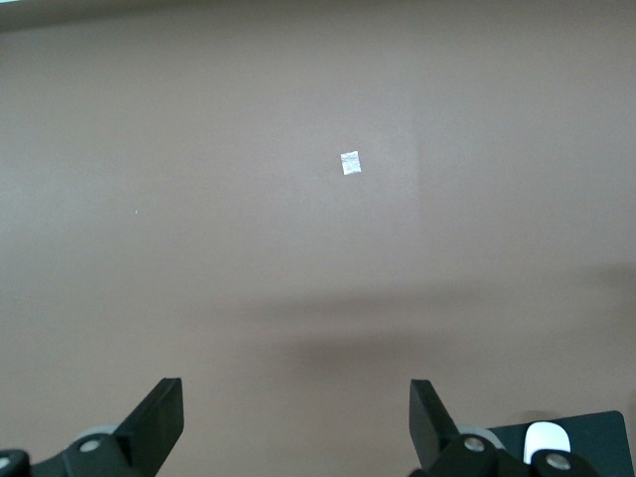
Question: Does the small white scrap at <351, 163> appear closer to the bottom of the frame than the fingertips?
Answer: No.

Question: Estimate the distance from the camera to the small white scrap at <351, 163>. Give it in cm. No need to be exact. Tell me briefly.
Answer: Around 54 centimetres.

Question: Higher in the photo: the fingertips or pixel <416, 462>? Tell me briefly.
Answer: The fingertips are higher in the photo.

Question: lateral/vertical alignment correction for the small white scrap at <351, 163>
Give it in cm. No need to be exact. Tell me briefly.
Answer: The offset is 5 centimetres right and 14 centimetres up.

